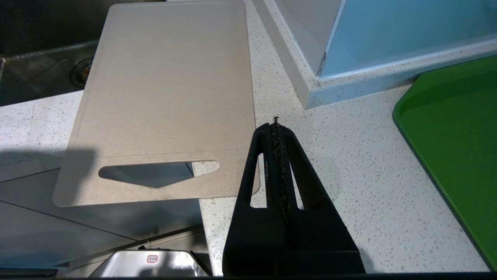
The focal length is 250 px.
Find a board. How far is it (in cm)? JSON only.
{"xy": [167, 97], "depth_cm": 34.8}
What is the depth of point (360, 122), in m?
0.333
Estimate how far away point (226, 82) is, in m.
0.357
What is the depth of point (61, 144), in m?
0.324
